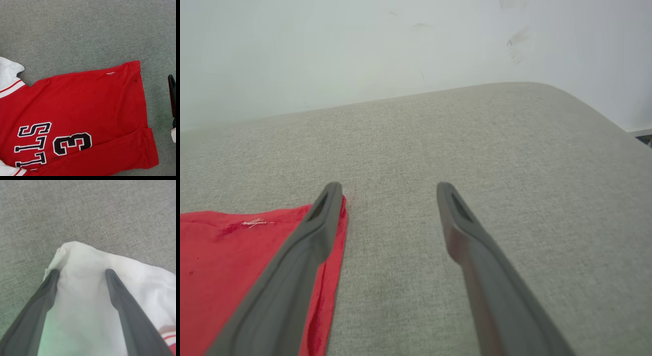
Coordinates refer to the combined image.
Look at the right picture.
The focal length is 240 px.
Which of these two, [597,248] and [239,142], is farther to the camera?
[239,142]

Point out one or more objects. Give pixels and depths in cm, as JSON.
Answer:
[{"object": "pale wall", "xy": [320, 59], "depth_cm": 46.2}]

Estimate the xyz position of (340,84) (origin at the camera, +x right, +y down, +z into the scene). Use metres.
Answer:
(-0.161, -0.202, 0.501)

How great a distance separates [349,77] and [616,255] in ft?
1.642

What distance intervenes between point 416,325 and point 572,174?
0.190 meters

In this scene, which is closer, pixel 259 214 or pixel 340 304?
pixel 340 304

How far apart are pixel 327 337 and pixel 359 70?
481mm

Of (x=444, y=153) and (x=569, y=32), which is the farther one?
(x=569, y=32)

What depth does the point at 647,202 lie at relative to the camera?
212 millimetres

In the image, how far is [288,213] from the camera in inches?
7.47

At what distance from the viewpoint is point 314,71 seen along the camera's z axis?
47.3 cm

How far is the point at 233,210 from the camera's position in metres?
0.203

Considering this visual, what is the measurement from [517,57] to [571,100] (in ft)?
0.771

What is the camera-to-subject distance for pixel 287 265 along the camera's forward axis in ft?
0.211

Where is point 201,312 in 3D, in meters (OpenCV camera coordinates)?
(-0.142, 0.090, 0.140)

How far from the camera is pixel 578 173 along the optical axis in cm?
23.5

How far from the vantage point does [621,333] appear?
0.146m

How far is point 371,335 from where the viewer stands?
0.139 metres
